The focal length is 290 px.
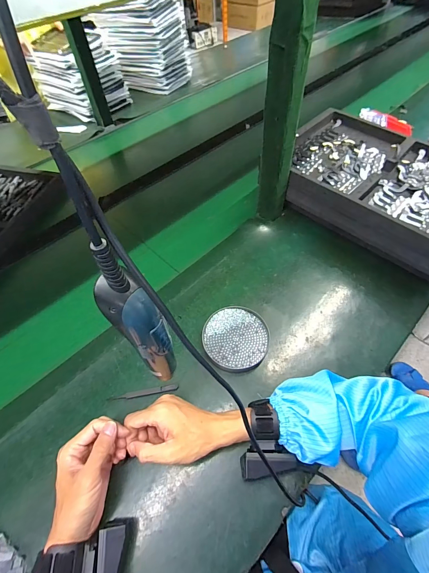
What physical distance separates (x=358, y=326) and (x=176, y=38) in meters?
1.227

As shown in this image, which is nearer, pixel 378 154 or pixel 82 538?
pixel 82 538

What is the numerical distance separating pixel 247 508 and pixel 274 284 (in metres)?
0.354

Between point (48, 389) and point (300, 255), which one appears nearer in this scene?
point (48, 389)

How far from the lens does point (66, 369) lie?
18.01 inches

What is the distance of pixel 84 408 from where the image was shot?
42.8 cm

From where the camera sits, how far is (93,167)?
1007 mm

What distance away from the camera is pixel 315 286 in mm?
555

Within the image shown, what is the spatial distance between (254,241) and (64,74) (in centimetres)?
87.5

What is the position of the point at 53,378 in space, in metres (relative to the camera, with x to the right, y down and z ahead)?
(-0.253, 0.144, 0.447)

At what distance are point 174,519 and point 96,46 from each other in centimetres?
129.8

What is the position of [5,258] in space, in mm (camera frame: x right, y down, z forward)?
(-462, -63, 632)

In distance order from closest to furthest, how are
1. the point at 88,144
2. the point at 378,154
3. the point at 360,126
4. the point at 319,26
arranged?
the point at 378,154
the point at 360,126
the point at 88,144
the point at 319,26

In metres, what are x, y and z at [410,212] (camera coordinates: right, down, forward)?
(0.378, -0.144, 0.552)

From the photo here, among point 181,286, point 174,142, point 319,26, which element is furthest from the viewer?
point 319,26

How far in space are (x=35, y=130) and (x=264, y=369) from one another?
1.368 ft

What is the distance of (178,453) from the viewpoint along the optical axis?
340mm

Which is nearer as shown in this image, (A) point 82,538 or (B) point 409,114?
(A) point 82,538

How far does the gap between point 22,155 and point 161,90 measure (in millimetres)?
567

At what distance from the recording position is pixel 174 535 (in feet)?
1.116

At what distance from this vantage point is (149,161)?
1160 mm

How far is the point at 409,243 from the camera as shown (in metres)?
0.501

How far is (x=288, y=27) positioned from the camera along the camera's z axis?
38.8cm
